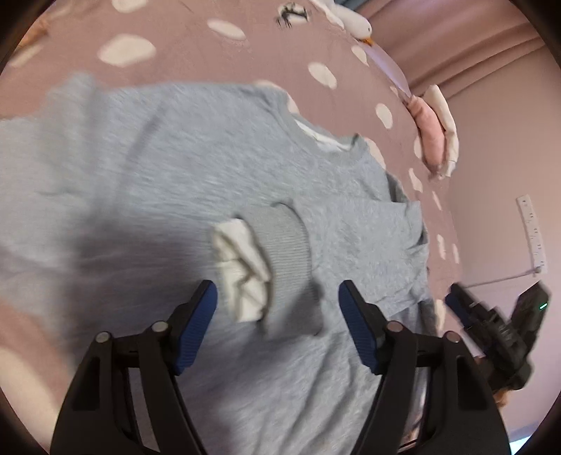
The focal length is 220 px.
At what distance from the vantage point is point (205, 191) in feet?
0.44

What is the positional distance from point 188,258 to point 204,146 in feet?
0.27

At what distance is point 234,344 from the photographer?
115 millimetres

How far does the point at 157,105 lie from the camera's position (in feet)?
0.41

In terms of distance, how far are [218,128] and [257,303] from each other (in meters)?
0.13

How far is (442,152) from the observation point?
1.519 feet

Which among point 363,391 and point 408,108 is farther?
point 408,108

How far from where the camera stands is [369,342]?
7.3 centimetres

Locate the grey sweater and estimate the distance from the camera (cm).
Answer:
[175, 158], 12.7 cm

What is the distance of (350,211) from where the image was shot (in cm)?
17.6

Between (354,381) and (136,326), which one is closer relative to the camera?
(136,326)

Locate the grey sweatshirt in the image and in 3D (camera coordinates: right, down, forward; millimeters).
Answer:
(158,168), at (-75, -41, 118)

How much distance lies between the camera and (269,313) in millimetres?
123

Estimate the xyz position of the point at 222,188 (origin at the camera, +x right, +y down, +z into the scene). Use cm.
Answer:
(-3.8, -3.0, 14.3)

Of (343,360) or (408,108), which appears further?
(408,108)

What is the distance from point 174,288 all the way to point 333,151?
0.22m

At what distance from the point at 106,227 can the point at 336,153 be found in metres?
0.24

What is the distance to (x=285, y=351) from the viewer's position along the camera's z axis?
0.13m

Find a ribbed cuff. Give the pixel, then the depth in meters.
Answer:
[284,238], 0.139 meters

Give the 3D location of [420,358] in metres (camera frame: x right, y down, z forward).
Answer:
(0.054, 0.048, 0.060)
